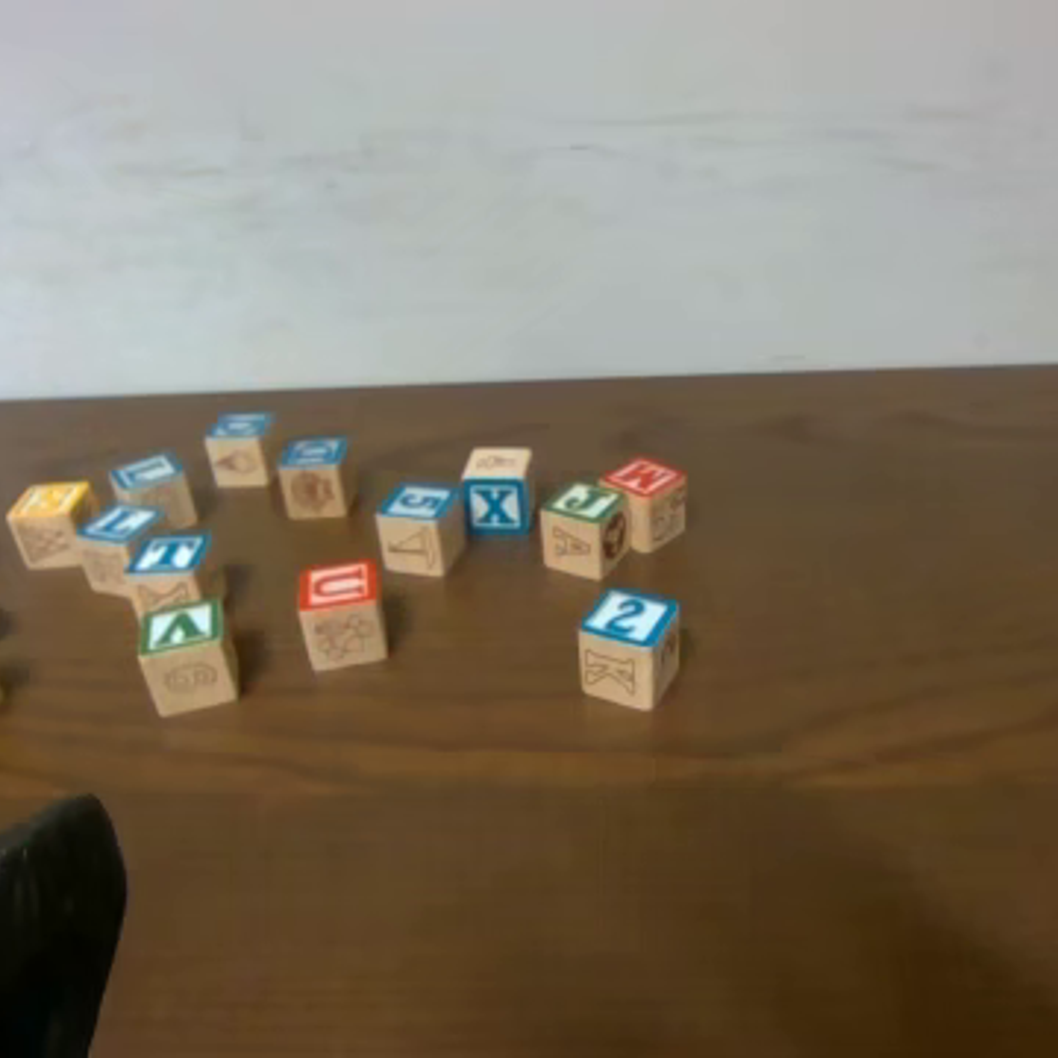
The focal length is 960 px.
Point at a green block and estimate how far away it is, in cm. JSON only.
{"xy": [177, 627], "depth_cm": 35.8}
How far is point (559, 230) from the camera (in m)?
0.57
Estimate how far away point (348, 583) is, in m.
0.38
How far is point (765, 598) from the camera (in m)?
0.41
